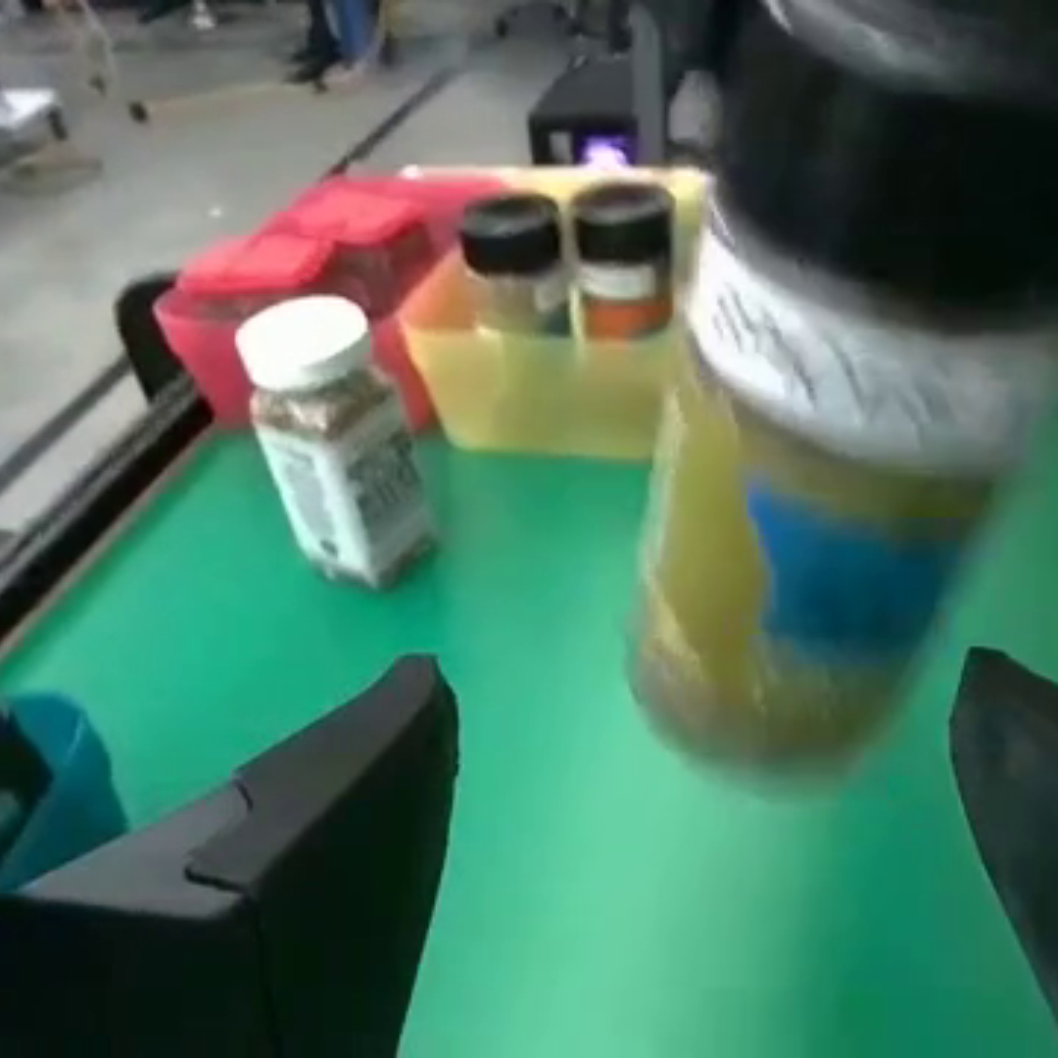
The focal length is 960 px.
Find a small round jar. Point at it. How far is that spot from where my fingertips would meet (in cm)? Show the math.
Where the fingertips would meet: at (702, 704), depth ≈ 11.0 cm
Small round jar: at (621, 210), depth ≈ 40.1 cm
Ahead = object depth − fingertip depth = 40.1 − 11.0 = 29.1 cm
Right of the fingertips ≈ -0.7 cm
Down from the fingertips ≈ -15.7 cm
Straight-line distance = √(ahead² + right² + down²) = √(29.1² + (-0.7)² + (-15.7)²) = 33.1 cm
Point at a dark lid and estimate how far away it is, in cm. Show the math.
Pixel: (509, 221)
Edges: (462, 235), (559, 235)
Apparent size = 559 − 462 = 97 px
Real size ≈ 4.1 cm
Distance = focal length × real size / apparent size = 960 × 4.1 / 97 = 40.6 cm
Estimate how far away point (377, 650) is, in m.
0.36
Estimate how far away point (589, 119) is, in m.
1.98
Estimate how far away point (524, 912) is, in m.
0.28
